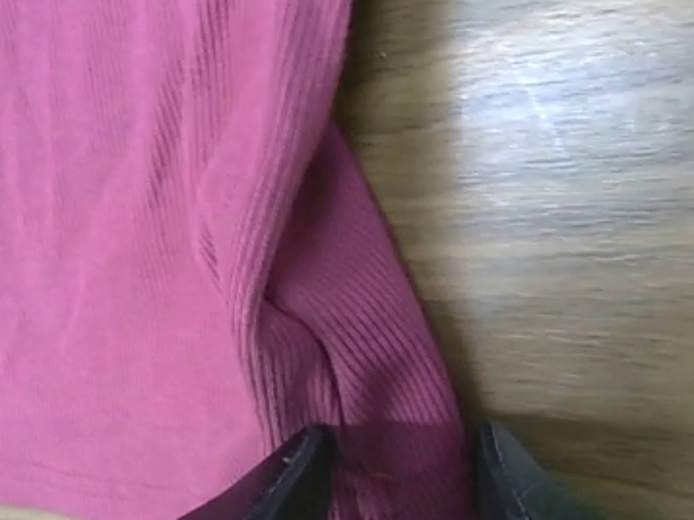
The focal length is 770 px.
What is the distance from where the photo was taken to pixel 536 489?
102 mm

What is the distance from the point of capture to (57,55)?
0.626 ft

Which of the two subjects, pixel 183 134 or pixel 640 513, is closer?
pixel 640 513

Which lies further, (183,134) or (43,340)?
(43,340)

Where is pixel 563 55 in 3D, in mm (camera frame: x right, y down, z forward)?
(35, -33, 126)

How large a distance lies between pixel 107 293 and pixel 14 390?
51mm

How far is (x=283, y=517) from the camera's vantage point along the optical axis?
102mm

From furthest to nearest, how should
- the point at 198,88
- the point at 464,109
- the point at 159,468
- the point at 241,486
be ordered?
the point at 159,468
the point at 198,88
the point at 464,109
the point at 241,486

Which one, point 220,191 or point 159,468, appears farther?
point 159,468

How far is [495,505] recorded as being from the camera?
0.364 ft

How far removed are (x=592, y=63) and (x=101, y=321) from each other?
12.9cm

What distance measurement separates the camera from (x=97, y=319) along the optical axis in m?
0.193

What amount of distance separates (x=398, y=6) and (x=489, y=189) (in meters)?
0.036

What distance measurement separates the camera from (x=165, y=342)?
0.181 metres

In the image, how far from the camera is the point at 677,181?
118 mm

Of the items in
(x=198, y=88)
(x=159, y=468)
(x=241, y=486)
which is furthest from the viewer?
(x=159, y=468)

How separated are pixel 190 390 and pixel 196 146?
0.180 ft

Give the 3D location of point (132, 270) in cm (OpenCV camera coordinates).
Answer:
(-4.9, 0.3, 18.3)

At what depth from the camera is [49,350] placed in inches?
8.10

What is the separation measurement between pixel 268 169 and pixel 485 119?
3.9 cm

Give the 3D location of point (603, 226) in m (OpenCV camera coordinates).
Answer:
(0.043, -0.006, 0.126)

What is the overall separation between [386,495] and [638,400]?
2.03 inches

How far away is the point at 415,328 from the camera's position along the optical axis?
5.61 inches
